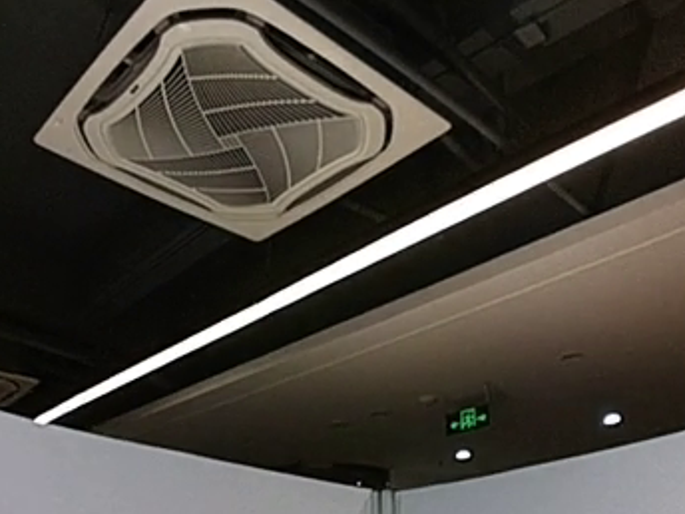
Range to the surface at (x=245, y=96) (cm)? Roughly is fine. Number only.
184

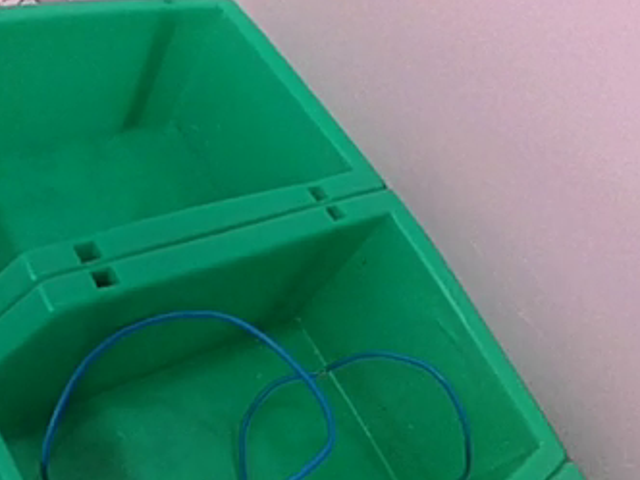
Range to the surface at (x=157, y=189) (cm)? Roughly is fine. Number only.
30

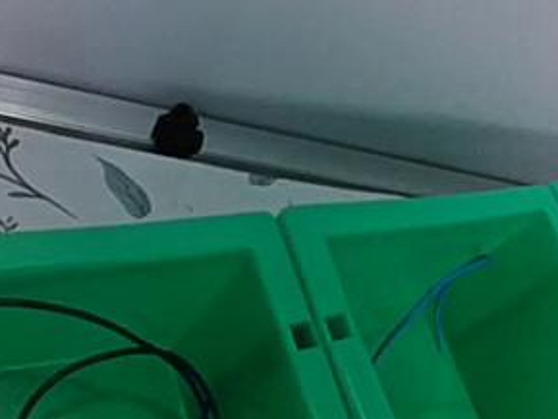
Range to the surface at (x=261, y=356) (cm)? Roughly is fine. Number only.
16

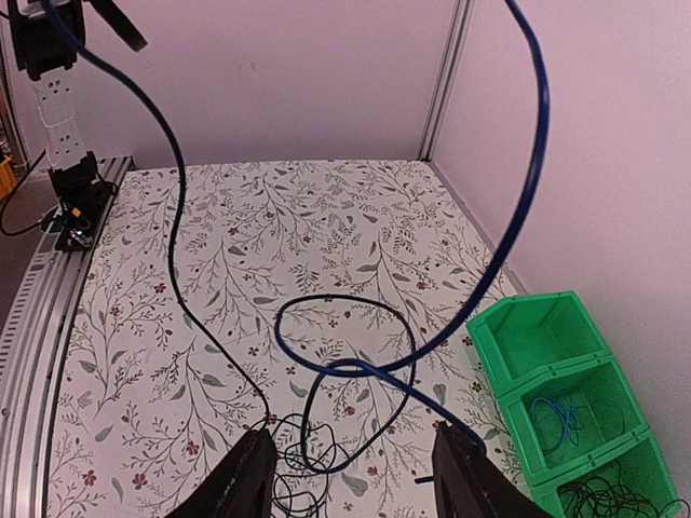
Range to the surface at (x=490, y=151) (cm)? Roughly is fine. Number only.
68

